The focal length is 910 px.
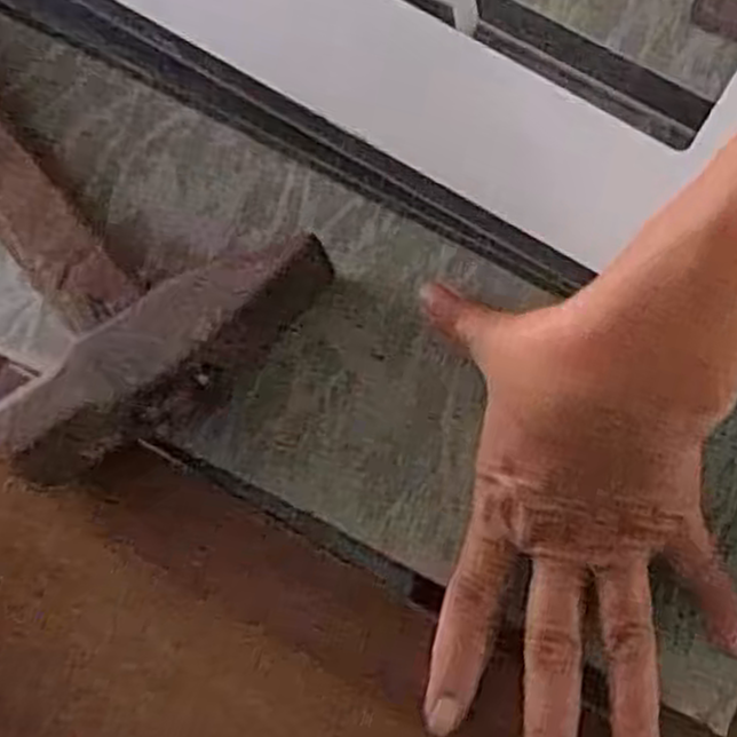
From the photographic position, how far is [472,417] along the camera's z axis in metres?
0.343

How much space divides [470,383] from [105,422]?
12.9 cm

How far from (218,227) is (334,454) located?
105mm

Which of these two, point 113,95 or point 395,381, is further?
point 113,95

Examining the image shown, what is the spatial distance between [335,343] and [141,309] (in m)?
0.070

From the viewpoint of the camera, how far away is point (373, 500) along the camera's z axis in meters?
0.347

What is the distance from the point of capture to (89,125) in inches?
15.73

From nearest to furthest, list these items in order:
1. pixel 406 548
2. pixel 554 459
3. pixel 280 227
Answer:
pixel 554 459 → pixel 406 548 → pixel 280 227

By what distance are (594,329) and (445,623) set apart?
4.82 inches

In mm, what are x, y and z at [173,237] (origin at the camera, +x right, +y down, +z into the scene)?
(-76, -54, 384)

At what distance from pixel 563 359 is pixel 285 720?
168 millimetres

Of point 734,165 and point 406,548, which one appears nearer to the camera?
point 734,165

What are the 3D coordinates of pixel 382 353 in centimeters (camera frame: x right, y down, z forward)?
(0.7, -0.6, 35.6)

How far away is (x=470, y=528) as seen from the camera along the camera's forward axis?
0.314 m

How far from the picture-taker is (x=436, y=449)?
344 mm

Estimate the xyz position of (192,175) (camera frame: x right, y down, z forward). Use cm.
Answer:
(-6.9, -8.0, 38.7)

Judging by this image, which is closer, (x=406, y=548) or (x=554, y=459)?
(x=554, y=459)

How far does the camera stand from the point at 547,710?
29.5cm

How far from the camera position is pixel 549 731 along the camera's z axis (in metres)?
0.294

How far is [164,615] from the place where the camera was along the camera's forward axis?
346mm

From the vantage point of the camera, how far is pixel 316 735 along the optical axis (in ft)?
1.078

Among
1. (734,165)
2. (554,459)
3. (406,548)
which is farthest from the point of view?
(406,548)
